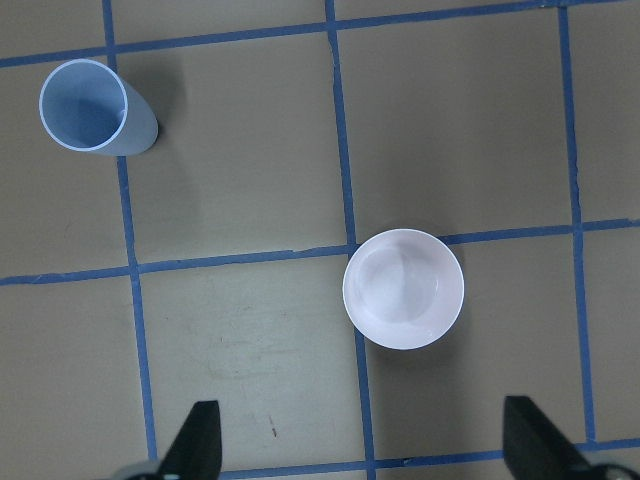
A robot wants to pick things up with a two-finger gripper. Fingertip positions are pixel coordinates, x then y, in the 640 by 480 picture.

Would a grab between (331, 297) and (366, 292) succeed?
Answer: Yes

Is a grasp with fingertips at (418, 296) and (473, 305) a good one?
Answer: Yes

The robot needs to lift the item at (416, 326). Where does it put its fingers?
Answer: [[416, 306], [469, 308]]

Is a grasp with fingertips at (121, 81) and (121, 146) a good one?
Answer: No

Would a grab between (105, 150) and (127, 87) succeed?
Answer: No

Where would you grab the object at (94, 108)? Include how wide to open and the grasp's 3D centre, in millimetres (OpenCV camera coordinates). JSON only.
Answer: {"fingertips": [[78, 156], [117, 68]], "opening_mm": 90, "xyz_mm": [-210, -121, 433]}

